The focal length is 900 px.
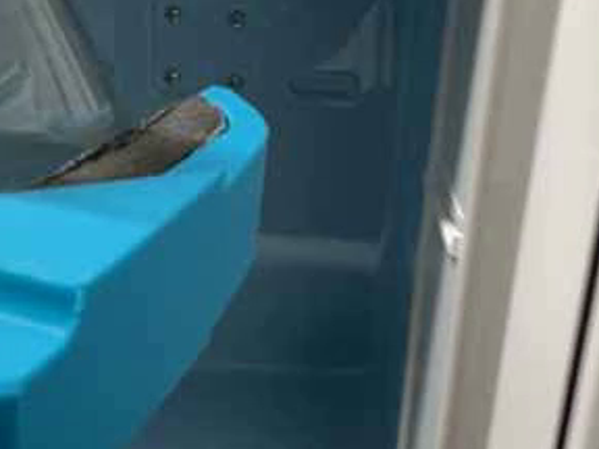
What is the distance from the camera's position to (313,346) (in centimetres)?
48.9

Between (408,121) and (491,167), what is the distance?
20.8 centimetres

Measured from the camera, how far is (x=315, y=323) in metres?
0.49

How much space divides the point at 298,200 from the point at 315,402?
0.341ft

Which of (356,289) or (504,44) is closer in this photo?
(504,44)

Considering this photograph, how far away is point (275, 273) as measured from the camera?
1.564ft

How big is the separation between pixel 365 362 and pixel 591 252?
0.29 m

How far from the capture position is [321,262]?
1.554 feet

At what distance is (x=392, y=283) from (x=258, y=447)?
0.368 feet

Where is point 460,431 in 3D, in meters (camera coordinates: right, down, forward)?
(0.048, 0.062, 0.267)

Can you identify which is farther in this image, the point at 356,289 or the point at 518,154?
the point at 356,289

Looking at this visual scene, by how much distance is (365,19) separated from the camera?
431 mm

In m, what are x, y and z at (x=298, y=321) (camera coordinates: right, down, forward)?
(0.000, 0.052, 0.485)

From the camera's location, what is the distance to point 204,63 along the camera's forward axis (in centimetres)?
43.9

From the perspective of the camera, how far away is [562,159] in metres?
0.22

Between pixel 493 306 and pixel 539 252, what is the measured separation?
0.03 meters

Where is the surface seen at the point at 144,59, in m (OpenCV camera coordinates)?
(-0.073, -0.079, 0.439)

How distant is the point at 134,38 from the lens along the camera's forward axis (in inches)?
17.16

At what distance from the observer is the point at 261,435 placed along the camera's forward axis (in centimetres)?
43.6

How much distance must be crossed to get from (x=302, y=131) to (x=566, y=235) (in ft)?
0.80
